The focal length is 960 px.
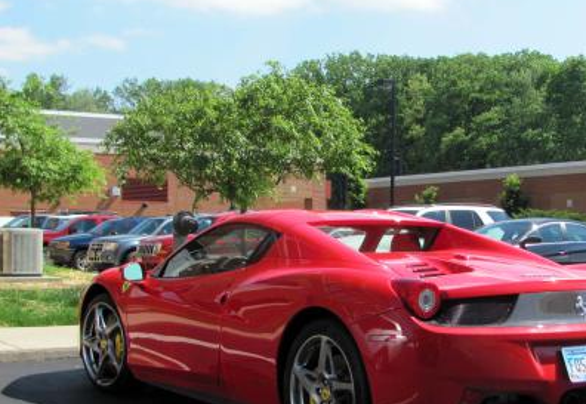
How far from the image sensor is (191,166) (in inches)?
916

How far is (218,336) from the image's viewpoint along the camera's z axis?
19.6ft

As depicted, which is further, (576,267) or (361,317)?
(576,267)

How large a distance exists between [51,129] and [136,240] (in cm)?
1090

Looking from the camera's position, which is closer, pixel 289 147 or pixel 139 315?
pixel 139 315

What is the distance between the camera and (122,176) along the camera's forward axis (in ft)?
99.6

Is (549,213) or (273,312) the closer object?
(273,312)

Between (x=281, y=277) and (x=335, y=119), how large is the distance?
1924 cm

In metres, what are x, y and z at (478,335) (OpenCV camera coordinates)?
(0.91, 0.65, 4.67)

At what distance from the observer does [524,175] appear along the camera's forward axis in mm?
56538

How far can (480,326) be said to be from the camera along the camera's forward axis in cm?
475

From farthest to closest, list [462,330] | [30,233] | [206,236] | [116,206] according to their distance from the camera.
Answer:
[116,206] > [30,233] > [206,236] > [462,330]

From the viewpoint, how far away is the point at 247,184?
21.8m

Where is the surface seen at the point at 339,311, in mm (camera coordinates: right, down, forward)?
(244, 573, 5010)

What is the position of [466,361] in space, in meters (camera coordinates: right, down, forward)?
(0.84, 0.78, 4.62)

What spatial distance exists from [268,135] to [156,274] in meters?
15.8

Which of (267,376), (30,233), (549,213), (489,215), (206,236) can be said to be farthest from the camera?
(549,213)

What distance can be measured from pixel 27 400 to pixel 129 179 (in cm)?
4579

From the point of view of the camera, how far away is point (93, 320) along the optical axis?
7.70 m

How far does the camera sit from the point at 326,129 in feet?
78.3

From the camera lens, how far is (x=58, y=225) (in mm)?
33770

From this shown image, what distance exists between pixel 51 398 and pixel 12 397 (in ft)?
1.01

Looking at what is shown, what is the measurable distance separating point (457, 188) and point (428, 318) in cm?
5829
